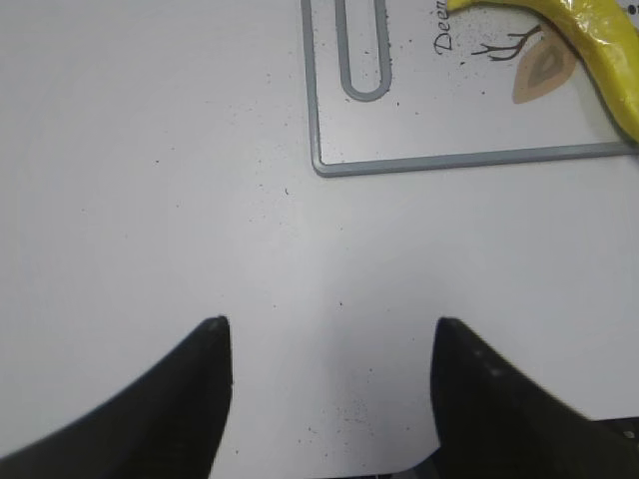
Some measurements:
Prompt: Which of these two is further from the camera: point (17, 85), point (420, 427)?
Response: Point (17, 85)

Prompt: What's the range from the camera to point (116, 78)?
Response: 40.4 centimetres

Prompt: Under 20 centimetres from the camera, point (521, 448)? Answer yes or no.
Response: Yes

